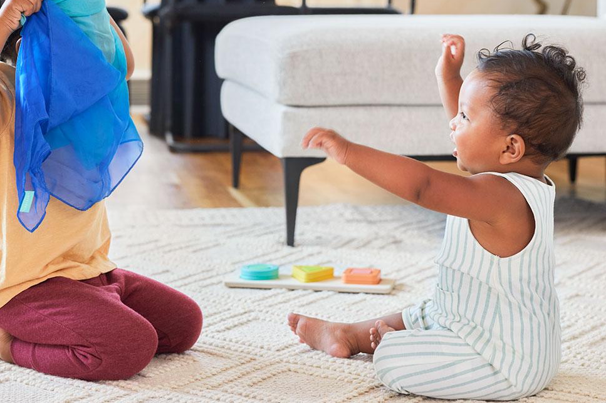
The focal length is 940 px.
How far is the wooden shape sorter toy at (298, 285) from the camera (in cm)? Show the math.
Opposite edges: (228, 278), (396, 285)
Real size: about 29.4 cm
Size in pixels = sqrt((396 - 228)^2 + (285 - 278)^2) = 168 px
Depth = focal length * real size / size in pixels = 940 * 29.4 / 168 = 164.5 cm
